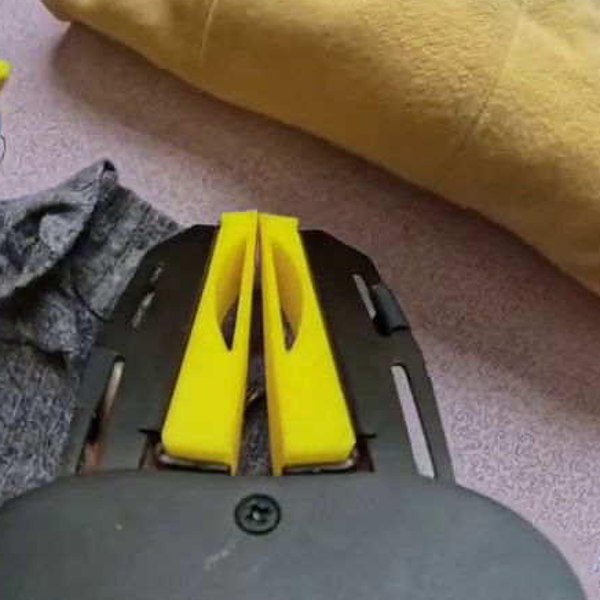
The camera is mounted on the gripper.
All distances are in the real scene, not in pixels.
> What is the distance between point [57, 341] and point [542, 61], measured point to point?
The segment joining point [57, 341] and point [542, 61] has a length of 31.1 cm.
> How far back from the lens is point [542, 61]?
The z-distance from the camera to point [542, 61] is 13.4 cm.
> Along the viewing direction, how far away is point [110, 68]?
The z-distance from the camera to point [110, 68] is 23.1 cm.
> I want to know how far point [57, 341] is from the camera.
From the lens, point [57, 341] is about 21.8 cm away.
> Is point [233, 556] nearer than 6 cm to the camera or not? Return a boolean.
True
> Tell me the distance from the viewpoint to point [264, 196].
Point [264, 196] lies at roughly 23.0 cm from the camera.
